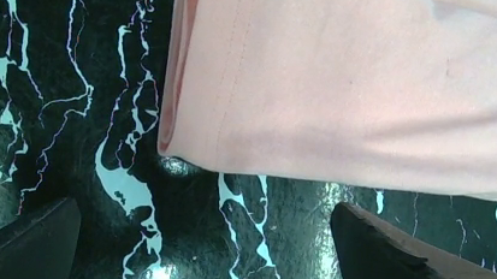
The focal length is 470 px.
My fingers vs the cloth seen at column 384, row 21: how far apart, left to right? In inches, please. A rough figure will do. 3 inches to the right
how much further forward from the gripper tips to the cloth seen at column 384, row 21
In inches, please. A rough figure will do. 5 inches
